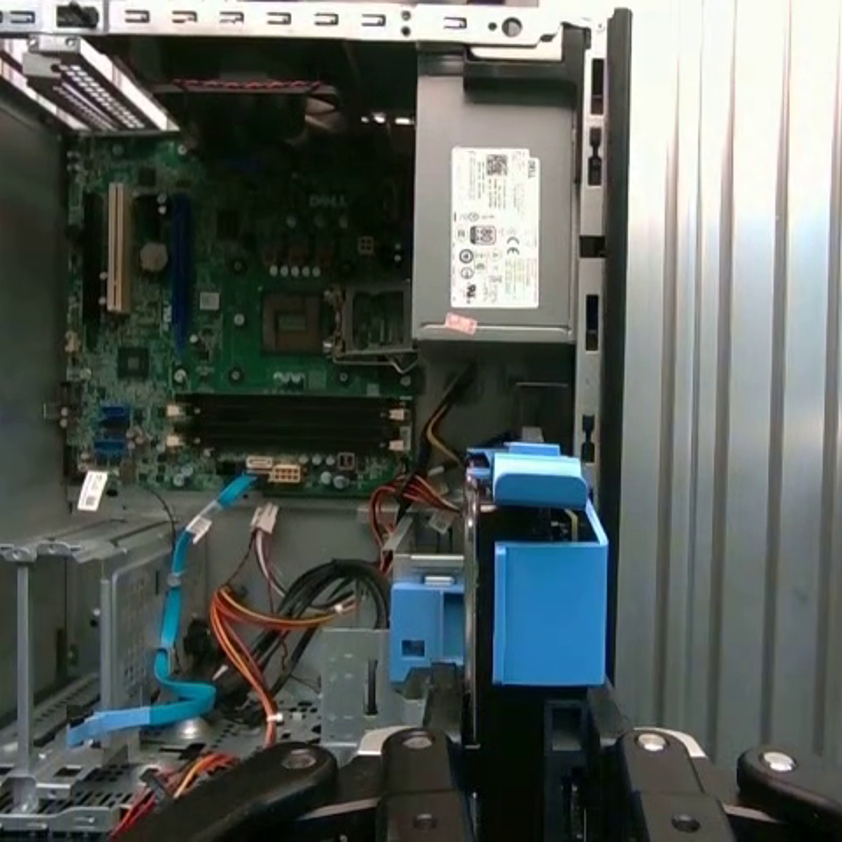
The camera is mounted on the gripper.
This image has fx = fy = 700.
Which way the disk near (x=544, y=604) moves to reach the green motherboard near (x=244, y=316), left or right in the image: left.
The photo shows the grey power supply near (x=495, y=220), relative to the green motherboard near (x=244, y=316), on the right.
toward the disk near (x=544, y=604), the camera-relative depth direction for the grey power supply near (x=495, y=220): closer
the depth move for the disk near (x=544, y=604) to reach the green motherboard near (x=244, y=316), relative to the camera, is farther
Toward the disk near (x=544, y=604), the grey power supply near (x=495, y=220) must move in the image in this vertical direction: down.
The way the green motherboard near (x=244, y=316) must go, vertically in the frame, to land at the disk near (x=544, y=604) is down.
